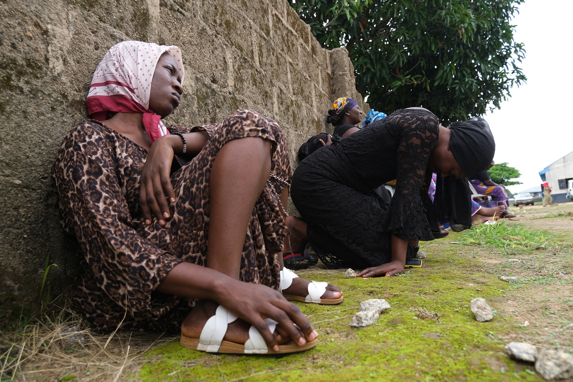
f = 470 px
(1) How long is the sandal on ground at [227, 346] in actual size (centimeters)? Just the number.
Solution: 25.8
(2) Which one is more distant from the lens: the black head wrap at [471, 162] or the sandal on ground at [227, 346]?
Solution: black head wrap
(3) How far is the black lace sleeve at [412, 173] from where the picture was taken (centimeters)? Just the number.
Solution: 163.1
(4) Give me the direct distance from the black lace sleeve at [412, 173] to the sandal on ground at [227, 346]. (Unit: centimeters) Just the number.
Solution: 97.7
